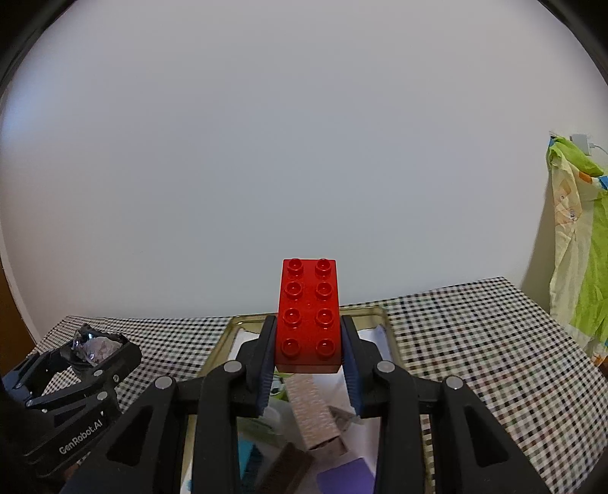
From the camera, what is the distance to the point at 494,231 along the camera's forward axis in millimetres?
323

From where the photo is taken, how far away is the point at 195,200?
33.4 cm

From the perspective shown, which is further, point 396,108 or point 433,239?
point 433,239

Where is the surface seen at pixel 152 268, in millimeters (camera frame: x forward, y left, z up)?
(385, 301, -21)

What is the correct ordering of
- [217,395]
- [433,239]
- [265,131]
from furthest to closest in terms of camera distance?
[433,239]
[265,131]
[217,395]

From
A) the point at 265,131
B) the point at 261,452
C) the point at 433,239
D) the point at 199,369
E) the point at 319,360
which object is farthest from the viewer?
the point at 433,239

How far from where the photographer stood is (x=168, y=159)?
308mm

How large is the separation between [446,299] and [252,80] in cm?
44.4

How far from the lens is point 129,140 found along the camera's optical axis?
0.292 m

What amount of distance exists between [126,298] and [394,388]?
57.0cm

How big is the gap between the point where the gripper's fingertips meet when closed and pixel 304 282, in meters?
0.023

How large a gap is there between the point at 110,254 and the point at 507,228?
808 mm

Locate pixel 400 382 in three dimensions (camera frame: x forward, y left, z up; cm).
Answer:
(6.7, -3.1, -4.2)

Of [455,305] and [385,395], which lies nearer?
[385,395]

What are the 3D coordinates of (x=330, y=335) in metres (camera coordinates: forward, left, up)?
(0.107, -0.010, -0.037)

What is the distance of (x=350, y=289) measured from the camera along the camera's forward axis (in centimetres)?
37.6

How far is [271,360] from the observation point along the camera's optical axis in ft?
0.314

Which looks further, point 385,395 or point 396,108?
point 396,108

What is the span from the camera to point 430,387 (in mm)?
67

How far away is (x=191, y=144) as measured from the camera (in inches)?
11.77

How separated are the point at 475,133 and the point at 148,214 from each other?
1.858 ft

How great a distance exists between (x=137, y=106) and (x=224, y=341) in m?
0.421

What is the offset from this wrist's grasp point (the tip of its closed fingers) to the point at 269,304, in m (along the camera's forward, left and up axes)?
(0.263, 0.067, -0.044)

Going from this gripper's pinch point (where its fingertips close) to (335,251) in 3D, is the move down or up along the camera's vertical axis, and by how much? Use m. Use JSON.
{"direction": "up", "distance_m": 0.044}

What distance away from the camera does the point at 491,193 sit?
0.299m

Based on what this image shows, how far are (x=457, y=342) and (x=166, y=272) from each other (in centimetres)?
48.3

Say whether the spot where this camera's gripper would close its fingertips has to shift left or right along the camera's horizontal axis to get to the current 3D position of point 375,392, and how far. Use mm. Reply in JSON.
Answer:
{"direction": "right", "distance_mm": 22}
